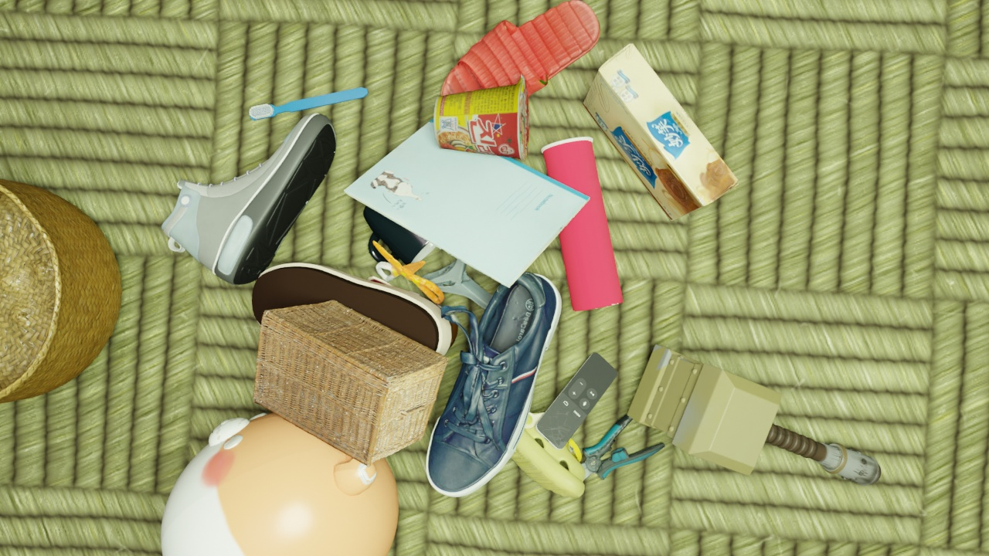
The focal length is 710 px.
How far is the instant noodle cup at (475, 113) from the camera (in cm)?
90.5
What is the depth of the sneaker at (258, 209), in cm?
95.0
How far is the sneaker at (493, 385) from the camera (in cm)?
84.3
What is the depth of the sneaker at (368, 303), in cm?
94.2
